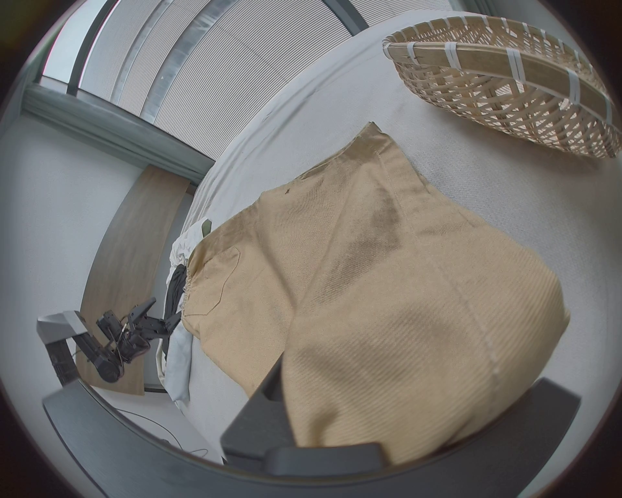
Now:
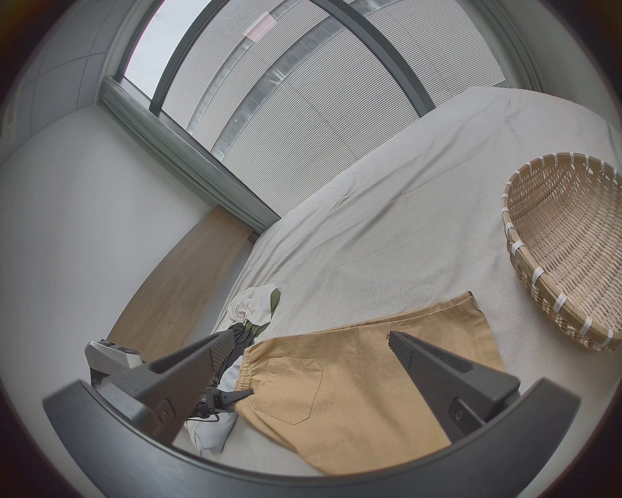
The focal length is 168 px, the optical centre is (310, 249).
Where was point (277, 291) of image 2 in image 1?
[208, 221]
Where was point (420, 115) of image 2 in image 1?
[352, 34]
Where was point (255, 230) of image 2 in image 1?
[192, 180]
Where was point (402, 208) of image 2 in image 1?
[314, 101]
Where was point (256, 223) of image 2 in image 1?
[192, 174]
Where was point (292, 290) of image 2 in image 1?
[219, 214]
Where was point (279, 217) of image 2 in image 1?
[214, 161]
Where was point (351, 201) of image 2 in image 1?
[273, 115]
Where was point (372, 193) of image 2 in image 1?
[292, 101]
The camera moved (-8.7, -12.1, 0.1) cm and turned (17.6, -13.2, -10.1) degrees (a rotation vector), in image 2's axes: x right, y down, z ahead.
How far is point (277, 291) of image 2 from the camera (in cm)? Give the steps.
In image 1: (208, 221)
Lens distortion: too large to triangulate
Estimated depth ≈ 57.2 cm
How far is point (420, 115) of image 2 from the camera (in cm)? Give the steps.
In image 1: (352, 34)
Lens distortion: too large to triangulate
Estimated depth ≈ 75.4 cm
